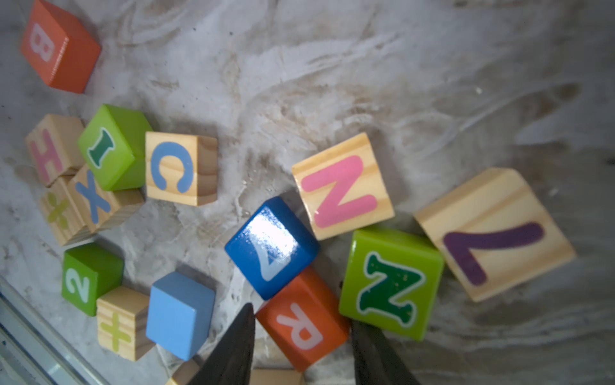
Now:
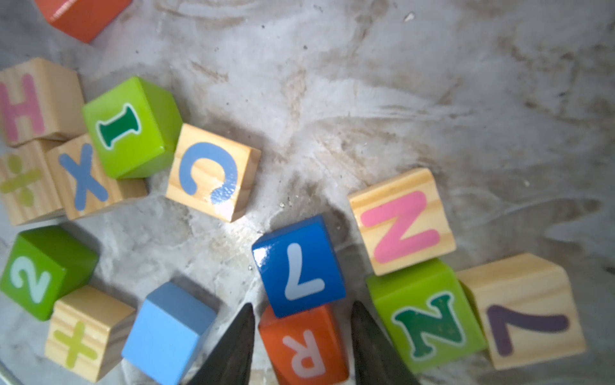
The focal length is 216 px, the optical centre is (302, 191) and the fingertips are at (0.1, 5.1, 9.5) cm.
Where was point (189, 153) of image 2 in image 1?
[155, 155]
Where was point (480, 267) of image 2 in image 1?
[444, 196]
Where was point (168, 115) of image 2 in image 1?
[139, 129]
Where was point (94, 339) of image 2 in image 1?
[126, 325]
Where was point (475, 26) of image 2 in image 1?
out of view
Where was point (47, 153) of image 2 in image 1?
[68, 185]
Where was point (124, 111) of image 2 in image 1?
[102, 135]
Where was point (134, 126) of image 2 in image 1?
[110, 144]
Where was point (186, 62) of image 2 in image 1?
[147, 82]
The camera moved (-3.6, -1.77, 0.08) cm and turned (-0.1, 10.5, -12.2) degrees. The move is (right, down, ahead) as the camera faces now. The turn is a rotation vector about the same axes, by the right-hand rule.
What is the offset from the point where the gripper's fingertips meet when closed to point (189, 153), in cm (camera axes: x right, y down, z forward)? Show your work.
In image 1: (155, 155)
Lens distortion: small
Corrected for the turn = (155, 155) rotated by (0.1, -10.5, 12.2) degrees = (102, 109)
Parallax in x = 102 - 189 = -87 px
Pixels from centre = 102 - 302 = -200 px
Depth = (focal length * move right - pixels from centre * move ahead) / parallax = (216 * (-3.6) - (-200) * 0.08) / (-87) = (-777.6 - (-16)) / (-87) = -761.6 / (-87) = 8.8 cm
Right of the camera = (x - centre x) * depth / focal length = (189 - 302) * 8.8 / 216 = -4.6 cm
Down from the camera = (y - centre y) * depth / focal length = (153 - 191) * 8.8 / 216 = -1.5 cm
From the fingertips = (right, down, depth) - fingertips = (-4.6, -1.5, 8.8) - (0.1, 5.1, 9.5) = (-4.7, -6.6, -0.7) cm
Between the fingers? no
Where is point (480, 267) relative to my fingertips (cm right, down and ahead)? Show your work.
In image 1: (444, 196)
Lens distortion: small
Corrected for the turn = (444, 196) rotated by (0.1, -10.5, 12.2) degrees = (389, 218)
Parallax in x = 389 - 480 = -91 px
Pixels from centre = 389 - 302 = 87 px
Depth = (focal length * move right - pixels from centre * move ahead) / parallax = (216 * (-3.6) - 87 * 0.08) / (-91) = (-777.6 - 6.96) / (-91) = -784.56 / (-91) = 8.6 cm
Right of the camera: about 7.1 cm
Down from the camera: about 2.8 cm
From the fingertips = (right, down, depth) - fingertips = (7.1, 2.8, 8.6) - (0.1, 5.1, 9.5) = (7.0, -2.3, -0.9) cm
Between the fingers? no
